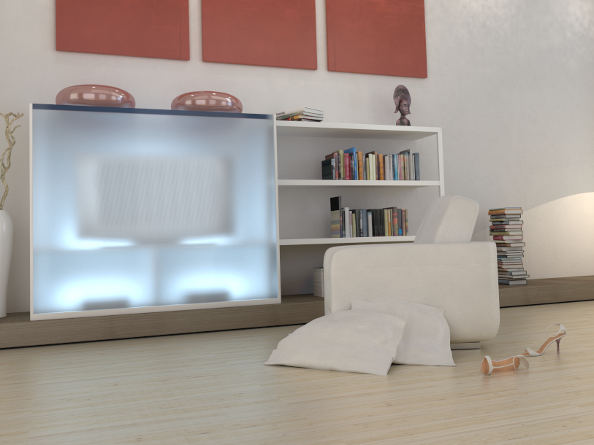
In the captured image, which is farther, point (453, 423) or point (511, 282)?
point (511, 282)

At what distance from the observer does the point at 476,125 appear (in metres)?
6.21

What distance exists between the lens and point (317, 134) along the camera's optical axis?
18.0 feet

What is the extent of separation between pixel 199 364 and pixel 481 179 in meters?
3.81

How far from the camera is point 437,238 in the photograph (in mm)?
3549

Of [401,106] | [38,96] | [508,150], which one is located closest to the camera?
[38,96]

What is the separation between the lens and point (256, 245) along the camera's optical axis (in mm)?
4703

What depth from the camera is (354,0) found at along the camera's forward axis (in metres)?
5.77

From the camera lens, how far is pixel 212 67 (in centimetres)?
534

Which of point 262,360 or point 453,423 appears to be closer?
point 453,423

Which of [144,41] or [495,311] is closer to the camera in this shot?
[495,311]

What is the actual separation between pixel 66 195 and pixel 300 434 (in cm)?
279

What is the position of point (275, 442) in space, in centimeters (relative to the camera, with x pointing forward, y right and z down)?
(202, -6, 68)

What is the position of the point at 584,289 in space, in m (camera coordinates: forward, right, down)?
(5.69, 2.56, 0.60)

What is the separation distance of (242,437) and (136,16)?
13.0 ft

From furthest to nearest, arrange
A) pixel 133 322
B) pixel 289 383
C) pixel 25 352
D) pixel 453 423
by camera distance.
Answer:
pixel 133 322 → pixel 25 352 → pixel 289 383 → pixel 453 423

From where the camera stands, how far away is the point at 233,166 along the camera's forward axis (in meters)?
4.67

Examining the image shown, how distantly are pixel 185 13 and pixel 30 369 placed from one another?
3097 mm

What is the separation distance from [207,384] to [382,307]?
1.00 m

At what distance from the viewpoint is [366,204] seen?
5.77 m

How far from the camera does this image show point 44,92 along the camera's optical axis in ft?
16.1

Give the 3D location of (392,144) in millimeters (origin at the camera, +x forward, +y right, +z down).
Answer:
(5884, 877, -713)

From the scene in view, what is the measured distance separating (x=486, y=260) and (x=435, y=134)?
2.85 metres
